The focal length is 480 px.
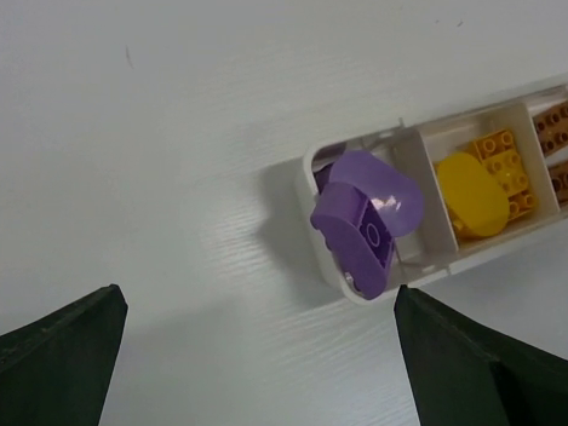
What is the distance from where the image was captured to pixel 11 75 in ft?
0.949

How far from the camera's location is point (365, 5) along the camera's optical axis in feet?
1.163

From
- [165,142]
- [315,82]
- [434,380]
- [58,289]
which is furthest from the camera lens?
[315,82]

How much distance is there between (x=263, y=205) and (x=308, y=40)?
0.122 meters

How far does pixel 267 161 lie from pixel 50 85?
0.469 feet

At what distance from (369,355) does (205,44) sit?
0.785 feet

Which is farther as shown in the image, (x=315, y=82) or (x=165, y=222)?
(x=315, y=82)

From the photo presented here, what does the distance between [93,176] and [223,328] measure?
12.6cm

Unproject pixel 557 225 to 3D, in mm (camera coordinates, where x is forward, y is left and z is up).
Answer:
(301, -174, -8)

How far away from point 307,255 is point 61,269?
0.156 m

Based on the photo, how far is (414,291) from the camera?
0.138 meters

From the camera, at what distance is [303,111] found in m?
0.333

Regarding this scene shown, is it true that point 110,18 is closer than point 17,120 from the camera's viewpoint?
No

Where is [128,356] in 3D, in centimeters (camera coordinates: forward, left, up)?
(28.7, 9.6, -8.9)

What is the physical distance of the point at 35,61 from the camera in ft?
0.963

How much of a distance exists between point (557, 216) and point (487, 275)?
0.214 ft

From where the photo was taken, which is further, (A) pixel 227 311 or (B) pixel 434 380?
(A) pixel 227 311

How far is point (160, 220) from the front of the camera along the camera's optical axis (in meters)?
0.301

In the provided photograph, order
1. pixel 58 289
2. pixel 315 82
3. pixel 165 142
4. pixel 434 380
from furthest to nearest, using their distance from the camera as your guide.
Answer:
1. pixel 315 82
2. pixel 165 142
3. pixel 58 289
4. pixel 434 380

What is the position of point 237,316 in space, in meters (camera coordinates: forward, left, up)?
(0.306, 0.030, -0.068)

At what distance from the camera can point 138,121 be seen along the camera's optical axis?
305 millimetres

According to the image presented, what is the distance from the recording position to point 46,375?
0.323 feet

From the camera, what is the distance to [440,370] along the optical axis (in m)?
0.109
